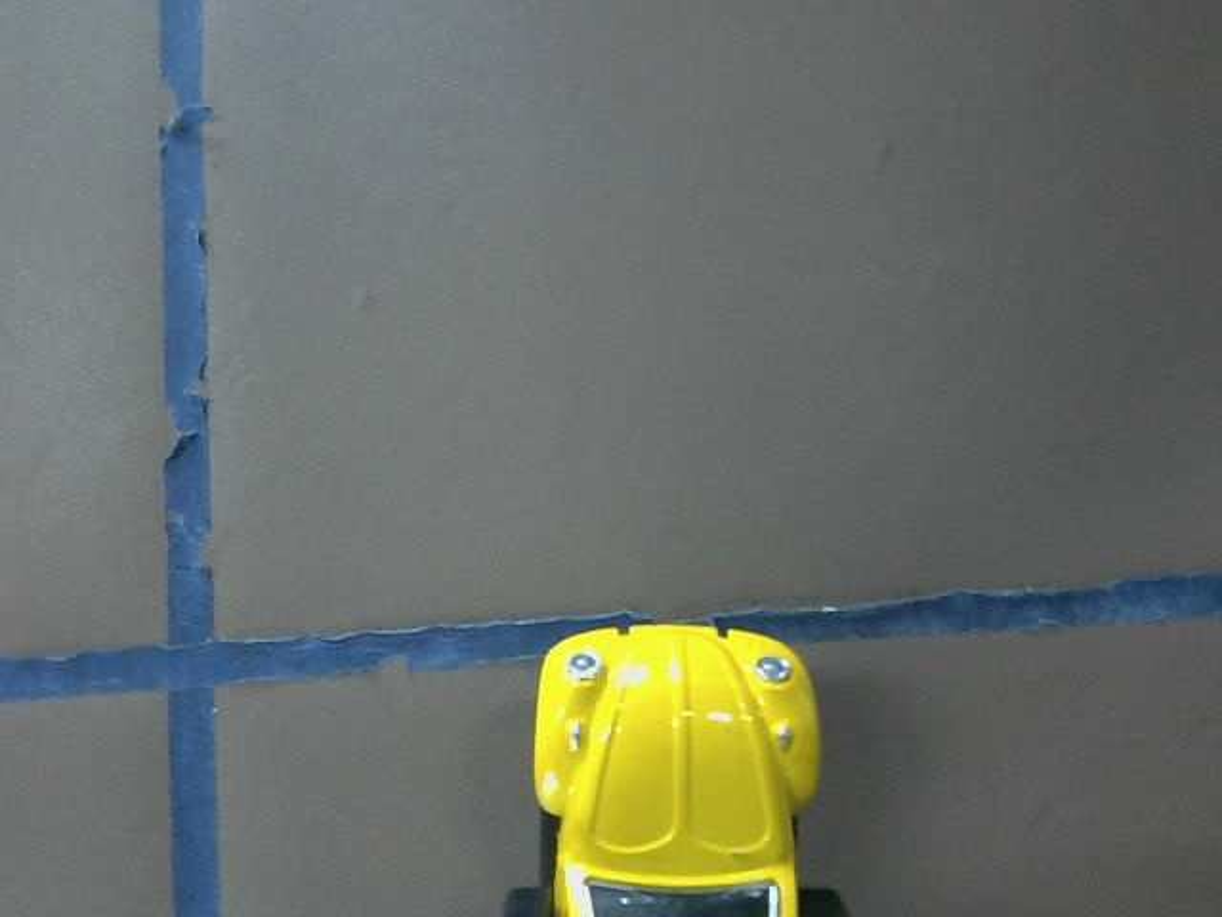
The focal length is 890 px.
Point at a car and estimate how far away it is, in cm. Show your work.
Location: (676, 730)
Opposite edges: (535, 770), (818, 770)
Size in pixels = 818 - 535 = 283 px
True size ≈ 4.9 cm
Depth = focal length · true size / size in pixels = 890 · 4.9 / 283 = 15.4 cm
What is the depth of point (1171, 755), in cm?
19.4
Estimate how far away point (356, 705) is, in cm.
19.6
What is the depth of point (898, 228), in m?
0.210
